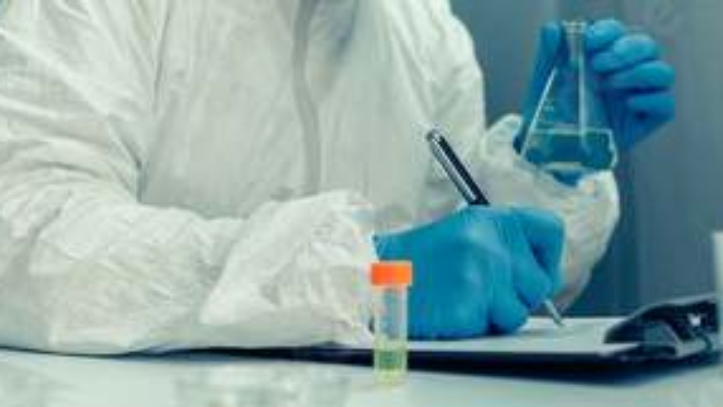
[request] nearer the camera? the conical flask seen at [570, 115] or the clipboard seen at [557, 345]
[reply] It's the clipboard.
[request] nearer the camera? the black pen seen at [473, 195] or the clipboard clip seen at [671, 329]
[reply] It's the clipboard clip.
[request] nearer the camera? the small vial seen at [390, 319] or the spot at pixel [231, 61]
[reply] It's the small vial seen at [390, 319].
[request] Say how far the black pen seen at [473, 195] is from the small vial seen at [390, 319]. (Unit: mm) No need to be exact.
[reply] Roughly 242 mm.
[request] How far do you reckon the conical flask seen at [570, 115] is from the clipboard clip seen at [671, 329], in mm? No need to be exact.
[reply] About 244 mm apart.
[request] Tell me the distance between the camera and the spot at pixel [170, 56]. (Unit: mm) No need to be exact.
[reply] 978 mm, roughly.
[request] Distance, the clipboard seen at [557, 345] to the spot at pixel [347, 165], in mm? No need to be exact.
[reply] They're about 378 mm apart.
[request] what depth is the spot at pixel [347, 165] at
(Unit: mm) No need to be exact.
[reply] 1049 mm from the camera.
